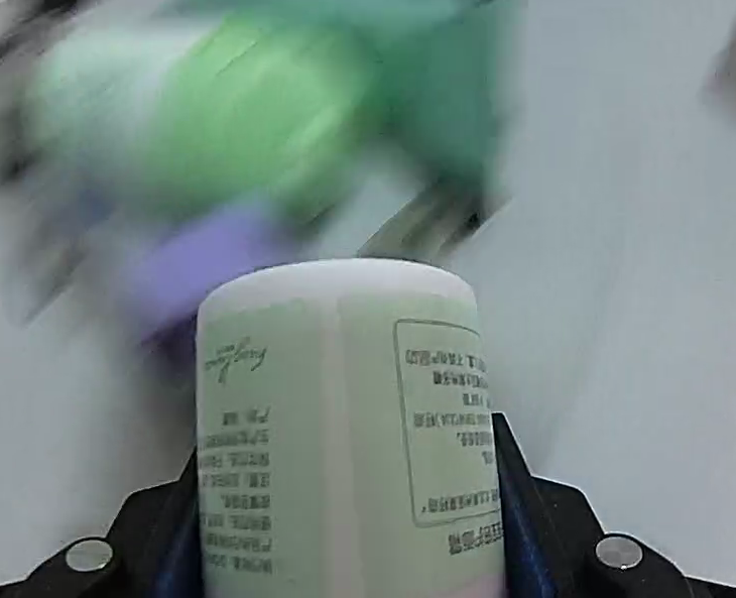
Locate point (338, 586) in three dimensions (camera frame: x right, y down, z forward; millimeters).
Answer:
(-3, 34, 68)

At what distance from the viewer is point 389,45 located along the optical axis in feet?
0.413

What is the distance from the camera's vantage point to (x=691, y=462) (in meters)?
0.109

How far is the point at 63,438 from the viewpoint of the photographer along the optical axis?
147 millimetres

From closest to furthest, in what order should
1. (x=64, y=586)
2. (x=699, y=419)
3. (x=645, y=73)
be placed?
(x=64, y=586), (x=699, y=419), (x=645, y=73)

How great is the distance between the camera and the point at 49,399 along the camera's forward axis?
15.2 cm

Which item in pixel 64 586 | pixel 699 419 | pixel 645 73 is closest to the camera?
pixel 64 586

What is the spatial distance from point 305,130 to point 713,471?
0.107 meters

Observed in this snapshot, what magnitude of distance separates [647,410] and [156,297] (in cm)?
10.2

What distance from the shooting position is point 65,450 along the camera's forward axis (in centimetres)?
14.5

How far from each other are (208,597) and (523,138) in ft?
0.395

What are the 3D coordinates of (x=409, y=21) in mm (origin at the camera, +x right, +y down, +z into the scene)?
(9, -60, 125)

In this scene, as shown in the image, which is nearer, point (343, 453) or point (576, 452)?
point (343, 453)

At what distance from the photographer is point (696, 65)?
5.47 inches

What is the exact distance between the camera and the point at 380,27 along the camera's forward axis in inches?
4.96

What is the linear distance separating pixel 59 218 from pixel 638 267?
0.536ft

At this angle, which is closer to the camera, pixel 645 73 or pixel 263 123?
pixel 263 123

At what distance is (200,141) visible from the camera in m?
0.118

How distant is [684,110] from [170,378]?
14.3cm

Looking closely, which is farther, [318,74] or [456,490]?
[318,74]

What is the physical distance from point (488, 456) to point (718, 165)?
96 mm

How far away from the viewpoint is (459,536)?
75mm

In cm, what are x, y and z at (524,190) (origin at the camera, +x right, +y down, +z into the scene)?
(3.6, -2.5, 13.9)
